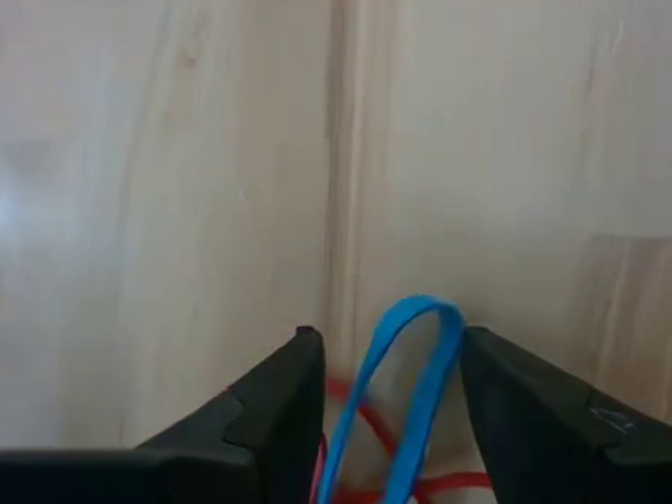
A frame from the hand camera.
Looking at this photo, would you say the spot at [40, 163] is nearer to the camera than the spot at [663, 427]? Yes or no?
No
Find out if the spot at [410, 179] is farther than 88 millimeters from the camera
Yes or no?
Yes
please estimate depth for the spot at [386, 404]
116 millimeters
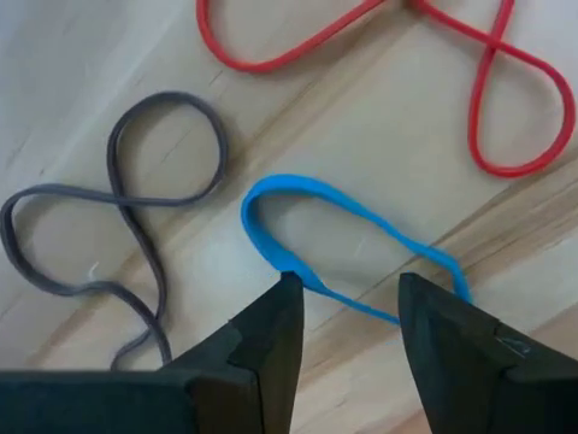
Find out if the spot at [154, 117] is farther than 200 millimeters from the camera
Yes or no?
No
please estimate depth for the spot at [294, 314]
86 millimeters
